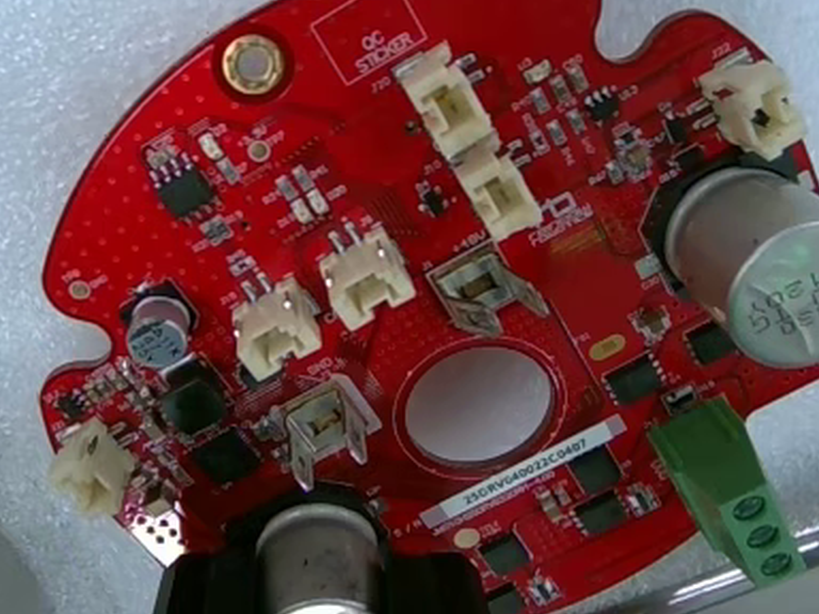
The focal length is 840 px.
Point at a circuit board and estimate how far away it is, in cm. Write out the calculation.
Pixel: (318, 173)
Endpoints: (42, 395), (659, 242)
Size in the image = sqrt((659 - 42)**2 + (395 - 242)**2) = 636 px
Actual size ~ 8.0 cm
Distance from the camera = focal length * actual size / size in the image = 840 * 8.0 / 636 = 10.6 cm
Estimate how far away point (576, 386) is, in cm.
11.5
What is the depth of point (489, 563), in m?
0.126
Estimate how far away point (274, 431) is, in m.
0.111
